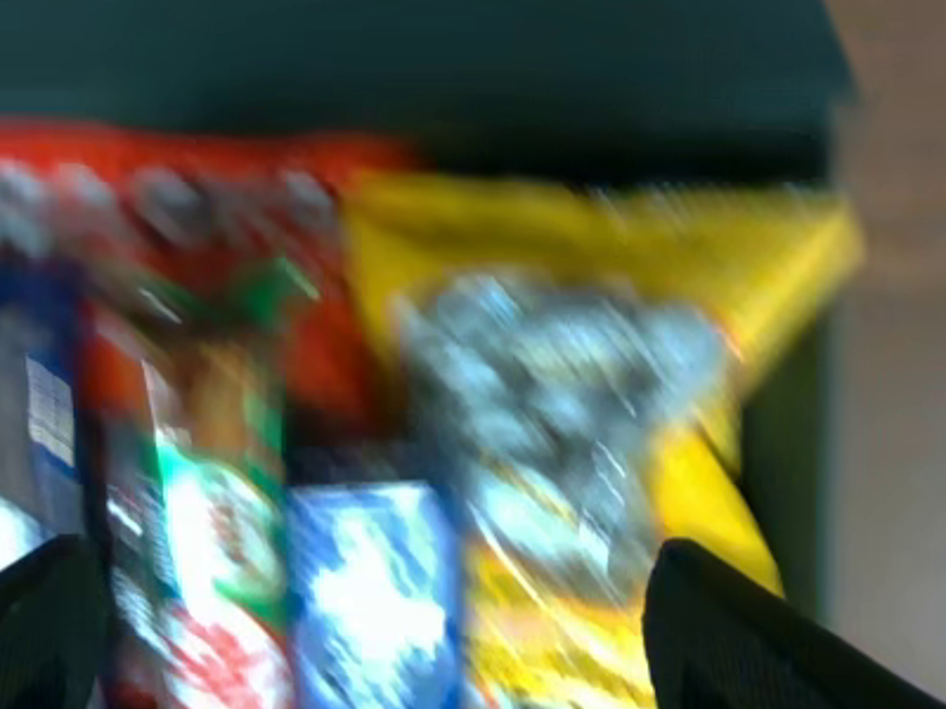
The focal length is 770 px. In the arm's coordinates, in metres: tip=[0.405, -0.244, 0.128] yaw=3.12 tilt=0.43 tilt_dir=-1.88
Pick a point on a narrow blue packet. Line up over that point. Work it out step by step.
Narrow blue packet: pixel (374, 561)
Where the gripper would land: (322, 455)
Error right in the picture ~ 0.009 m
Error up in the picture ~ -0.020 m
Picture right, in the arm's axes = (cos(yaw), sin(yaw)) = (cos(3.12), sin(3.12)) = (-1.000, 0.022)
Picture up, in the arm's axes = (-sin(yaw), cos(yaw)) = (-0.022, -1.000)
Move = error right * picture right + error up * picture up = 0.009 * (-1.000, 0.022) + (-0.020) * (-0.022, -1.000) = (-0.009, 0.020) m
Goal = tip + move = (0.405, -0.244) + (-0.009, 0.020) = (0.396, -0.224) m
Length of the move = sqrt((-0.009)**2 + 0.020**2) = 0.022 m
Lined up before moving (within 0.02 m)? 0.022 >= 0.02, so no
